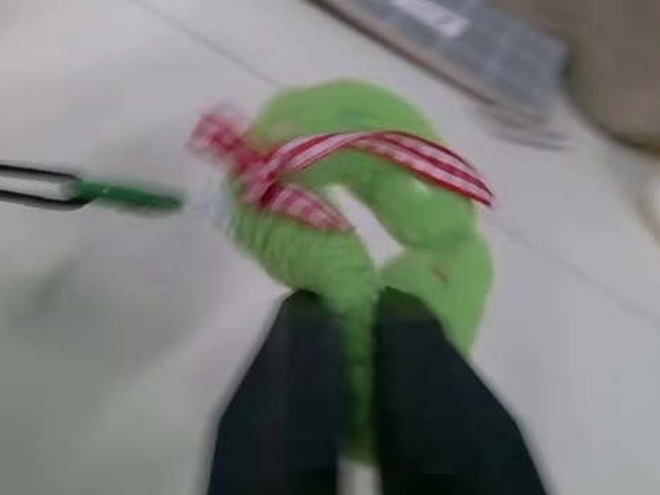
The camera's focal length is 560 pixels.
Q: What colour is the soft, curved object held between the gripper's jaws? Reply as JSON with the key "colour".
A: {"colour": "green"}
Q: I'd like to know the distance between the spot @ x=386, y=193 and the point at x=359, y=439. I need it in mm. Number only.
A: 52
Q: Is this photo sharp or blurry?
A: The photo is blurry, with soft edges throughout.
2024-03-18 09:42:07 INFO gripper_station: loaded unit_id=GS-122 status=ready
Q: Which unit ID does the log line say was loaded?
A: The log line says the unit loaded was GS-122.
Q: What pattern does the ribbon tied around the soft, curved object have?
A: The ribbon has a checked gingham pattern.
